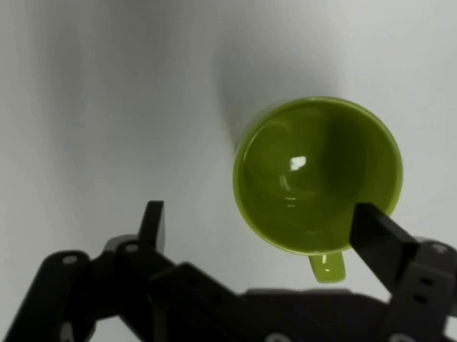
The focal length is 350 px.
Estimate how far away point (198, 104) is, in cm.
27.3
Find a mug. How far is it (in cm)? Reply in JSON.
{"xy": [312, 176], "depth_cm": 27.1}
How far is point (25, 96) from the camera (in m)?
0.29
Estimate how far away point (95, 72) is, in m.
0.28
